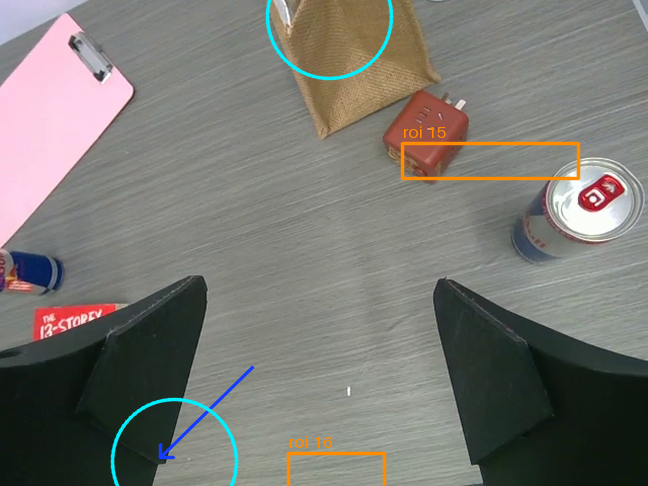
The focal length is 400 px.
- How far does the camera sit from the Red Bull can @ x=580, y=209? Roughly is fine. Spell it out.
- twenty-three centimetres
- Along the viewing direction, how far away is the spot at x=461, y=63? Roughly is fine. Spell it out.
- forty-one centimetres
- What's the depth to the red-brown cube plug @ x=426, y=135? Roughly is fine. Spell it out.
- thirty-four centimetres
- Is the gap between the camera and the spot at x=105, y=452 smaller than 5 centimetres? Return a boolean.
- false
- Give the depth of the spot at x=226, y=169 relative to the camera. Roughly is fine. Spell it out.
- forty-six centimetres
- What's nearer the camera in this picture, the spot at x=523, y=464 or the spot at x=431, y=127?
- the spot at x=523, y=464
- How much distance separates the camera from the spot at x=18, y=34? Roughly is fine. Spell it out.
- sixty-one centimetres
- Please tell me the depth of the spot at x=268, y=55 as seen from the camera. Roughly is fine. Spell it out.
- forty-seven centimetres
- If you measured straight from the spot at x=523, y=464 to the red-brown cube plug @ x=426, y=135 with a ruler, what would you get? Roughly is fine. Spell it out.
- thirty centimetres
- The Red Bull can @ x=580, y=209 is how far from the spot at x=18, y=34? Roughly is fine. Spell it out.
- seventy-nine centimetres
